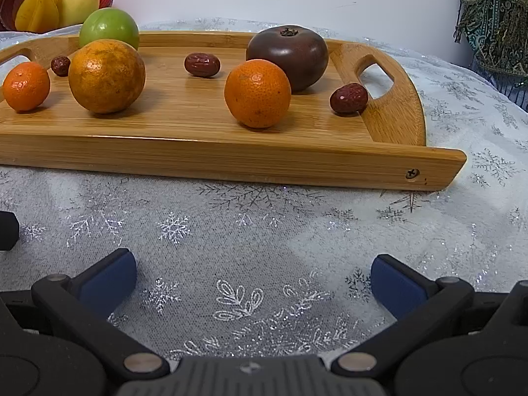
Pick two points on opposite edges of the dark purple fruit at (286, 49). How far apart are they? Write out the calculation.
True size ≈ 6.0 cm
Opposite edges: (261, 31), (322, 75)
Apparent size = √((322 - 261)² + (75 - 31)²) = 75 px
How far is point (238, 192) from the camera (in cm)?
19.1
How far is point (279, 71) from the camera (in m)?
0.215
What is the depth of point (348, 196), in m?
0.193
